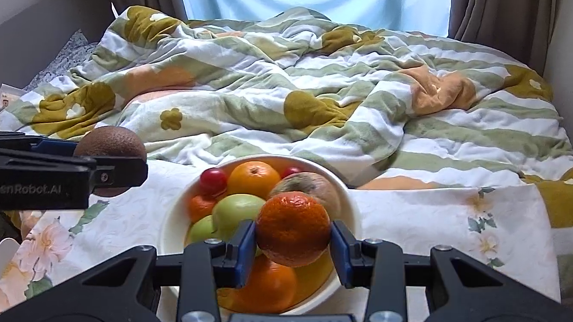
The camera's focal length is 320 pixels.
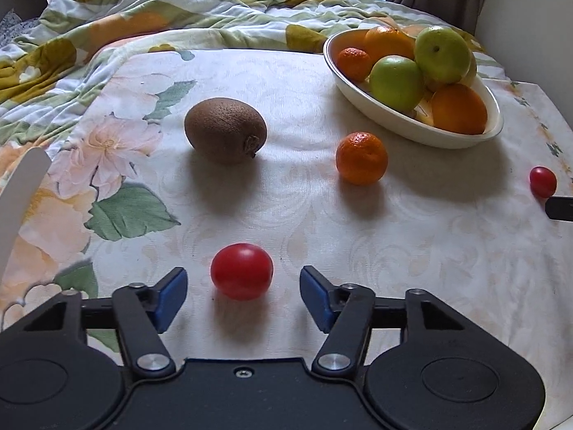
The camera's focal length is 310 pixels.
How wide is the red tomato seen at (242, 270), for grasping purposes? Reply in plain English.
About 3.3 cm, judging by the image.
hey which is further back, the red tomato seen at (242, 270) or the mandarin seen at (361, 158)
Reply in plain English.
The mandarin sits farther back.
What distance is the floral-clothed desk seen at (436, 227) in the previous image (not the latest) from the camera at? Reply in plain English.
Close to 30.8 cm.
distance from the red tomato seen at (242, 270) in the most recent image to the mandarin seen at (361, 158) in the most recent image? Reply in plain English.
10.6 cm or so.
